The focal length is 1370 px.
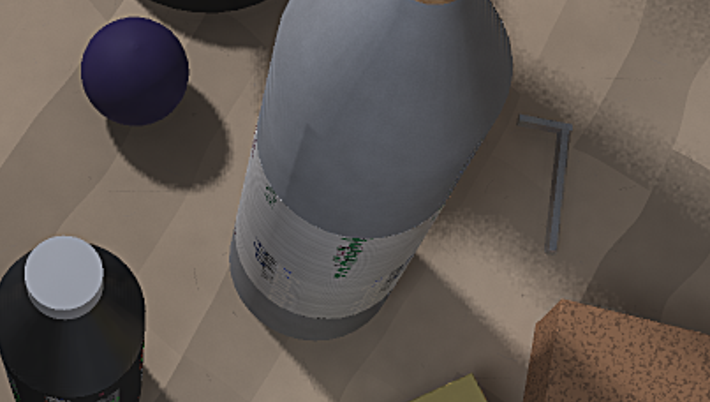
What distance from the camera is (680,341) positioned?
68.9 centimetres

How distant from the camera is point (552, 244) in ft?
2.43

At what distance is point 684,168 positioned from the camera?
0.78 m

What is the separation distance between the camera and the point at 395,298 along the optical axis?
2.373 ft

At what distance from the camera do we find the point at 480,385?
0.71 metres

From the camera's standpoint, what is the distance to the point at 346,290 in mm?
629

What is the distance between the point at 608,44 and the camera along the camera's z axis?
31.50 inches

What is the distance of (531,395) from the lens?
69.8 centimetres
